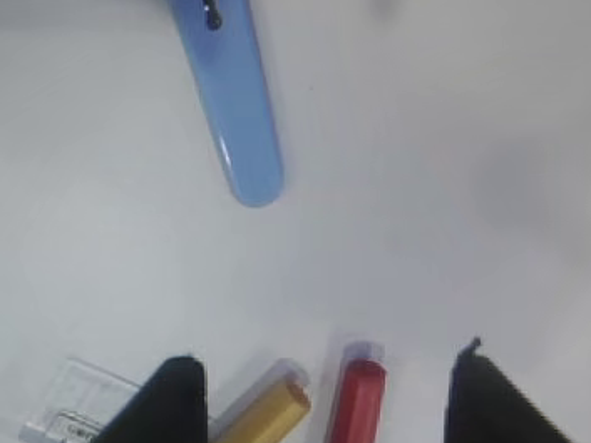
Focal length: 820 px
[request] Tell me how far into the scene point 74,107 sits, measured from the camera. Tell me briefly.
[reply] Point 74,107 has a depth from the camera of 20.5 centimeters.
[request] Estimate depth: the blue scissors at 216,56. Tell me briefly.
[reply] Along the camera's viewing axis, the blue scissors at 216,56 is 20.0 centimeters out.
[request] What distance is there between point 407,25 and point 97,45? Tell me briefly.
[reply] As the crow flies, point 407,25 to point 97,45 is 7.8 centimeters.
